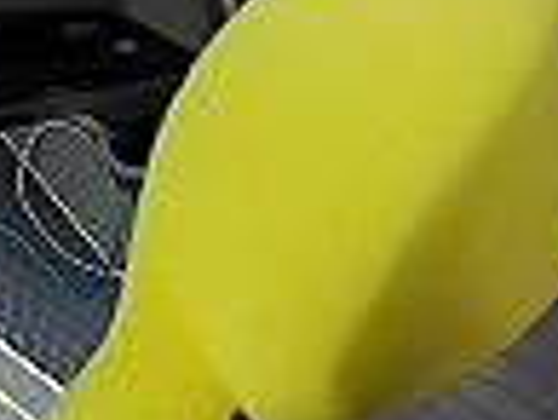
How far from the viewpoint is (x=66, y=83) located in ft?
0.834

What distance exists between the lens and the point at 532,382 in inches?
28.95

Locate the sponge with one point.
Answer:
(371, 192)

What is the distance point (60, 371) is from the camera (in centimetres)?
100.0

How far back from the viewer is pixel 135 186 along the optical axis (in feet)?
1.744

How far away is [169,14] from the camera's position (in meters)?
0.325

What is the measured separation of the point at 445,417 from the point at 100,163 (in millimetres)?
620

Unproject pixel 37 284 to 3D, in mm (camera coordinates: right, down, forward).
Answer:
(-466, 146, 912)

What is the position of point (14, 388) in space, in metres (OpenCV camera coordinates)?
(-0.578, 0.394, 1.026)

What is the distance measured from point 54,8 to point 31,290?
814mm

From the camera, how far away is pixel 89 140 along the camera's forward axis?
0.528 metres

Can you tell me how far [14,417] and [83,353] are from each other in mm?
234

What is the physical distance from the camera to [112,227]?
0.549 metres

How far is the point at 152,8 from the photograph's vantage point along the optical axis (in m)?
0.312
